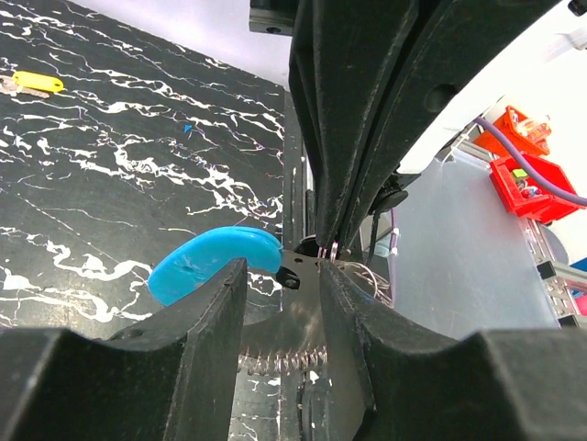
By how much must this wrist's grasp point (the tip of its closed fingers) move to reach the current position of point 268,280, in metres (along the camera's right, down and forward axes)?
(-0.020, 0.049, 0.271)

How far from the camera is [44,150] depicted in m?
0.383

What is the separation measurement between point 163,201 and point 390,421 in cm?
39.4

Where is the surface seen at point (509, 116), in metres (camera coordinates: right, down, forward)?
(1.440, -0.692, 2.297)

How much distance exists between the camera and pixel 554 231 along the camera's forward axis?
6.702 ft

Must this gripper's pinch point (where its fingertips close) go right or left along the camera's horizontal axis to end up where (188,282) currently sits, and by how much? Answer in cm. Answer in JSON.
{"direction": "left", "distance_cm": 5.3}

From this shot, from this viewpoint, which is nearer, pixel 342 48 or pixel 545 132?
pixel 342 48

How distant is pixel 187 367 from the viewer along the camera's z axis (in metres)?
0.061

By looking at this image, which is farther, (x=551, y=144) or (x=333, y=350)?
(x=551, y=144)

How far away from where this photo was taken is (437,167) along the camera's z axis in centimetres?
72.4

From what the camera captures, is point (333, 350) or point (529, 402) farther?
point (333, 350)

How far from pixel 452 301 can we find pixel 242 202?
1.145 feet

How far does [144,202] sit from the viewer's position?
0.403 m

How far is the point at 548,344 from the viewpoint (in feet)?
0.108

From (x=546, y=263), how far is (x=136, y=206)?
737 millimetres

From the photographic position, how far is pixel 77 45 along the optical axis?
478 mm

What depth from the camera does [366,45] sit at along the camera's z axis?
0.085 meters

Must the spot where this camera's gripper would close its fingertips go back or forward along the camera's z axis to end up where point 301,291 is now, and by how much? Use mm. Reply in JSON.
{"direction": "forward", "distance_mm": 31}

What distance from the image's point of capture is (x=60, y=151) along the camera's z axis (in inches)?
15.36

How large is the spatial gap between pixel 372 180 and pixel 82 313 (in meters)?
0.305

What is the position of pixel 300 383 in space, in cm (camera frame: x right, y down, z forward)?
(1.5, 17.0, 38.1)

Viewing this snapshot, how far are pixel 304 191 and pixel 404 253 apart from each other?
18.1 cm

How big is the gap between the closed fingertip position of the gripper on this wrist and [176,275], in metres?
0.076

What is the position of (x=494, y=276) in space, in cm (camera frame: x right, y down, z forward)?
(36.4, 9.2, 62.3)

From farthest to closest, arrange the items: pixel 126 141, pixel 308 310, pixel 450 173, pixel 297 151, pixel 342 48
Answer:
pixel 450 173
pixel 297 151
pixel 126 141
pixel 308 310
pixel 342 48

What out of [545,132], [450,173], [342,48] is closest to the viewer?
[342,48]

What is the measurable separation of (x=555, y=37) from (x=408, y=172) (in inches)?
6.62
